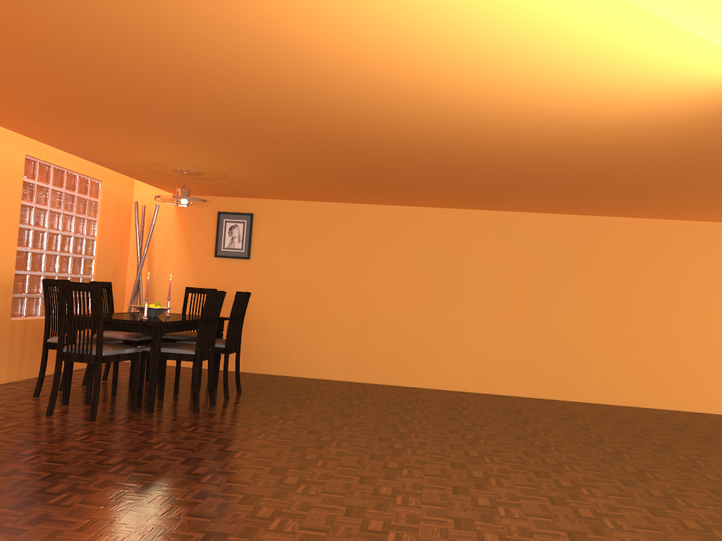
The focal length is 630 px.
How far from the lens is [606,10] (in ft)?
5.92

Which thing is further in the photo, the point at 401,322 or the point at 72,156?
the point at 401,322

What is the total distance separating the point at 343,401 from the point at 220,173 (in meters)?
2.03

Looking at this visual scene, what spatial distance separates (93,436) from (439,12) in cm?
272

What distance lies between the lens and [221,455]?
122 inches

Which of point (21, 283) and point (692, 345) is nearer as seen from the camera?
point (21, 283)

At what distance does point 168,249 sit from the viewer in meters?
6.28

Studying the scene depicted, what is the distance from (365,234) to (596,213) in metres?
2.12

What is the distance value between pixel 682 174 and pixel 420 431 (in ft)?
7.44

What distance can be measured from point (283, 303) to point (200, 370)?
1.26 metres

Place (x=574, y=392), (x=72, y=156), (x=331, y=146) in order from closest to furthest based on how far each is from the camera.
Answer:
(x=331, y=146)
(x=72, y=156)
(x=574, y=392)

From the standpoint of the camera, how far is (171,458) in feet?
9.76

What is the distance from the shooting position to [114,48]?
7.80 ft

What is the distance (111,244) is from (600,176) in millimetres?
4403

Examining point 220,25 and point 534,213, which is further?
point 534,213

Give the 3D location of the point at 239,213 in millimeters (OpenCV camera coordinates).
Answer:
(-1200, -560, 6171)

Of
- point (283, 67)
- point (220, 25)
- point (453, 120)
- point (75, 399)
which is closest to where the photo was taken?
point (220, 25)

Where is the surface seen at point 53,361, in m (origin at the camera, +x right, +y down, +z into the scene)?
(-2.56, 0.76, 5.20)

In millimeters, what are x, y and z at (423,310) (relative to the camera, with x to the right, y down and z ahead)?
(592, 378, 5928)

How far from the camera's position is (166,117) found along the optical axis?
10.9 ft

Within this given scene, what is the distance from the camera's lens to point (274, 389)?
5.19 meters

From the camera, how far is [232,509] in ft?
7.74

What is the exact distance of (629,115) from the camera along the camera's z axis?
2.76 m
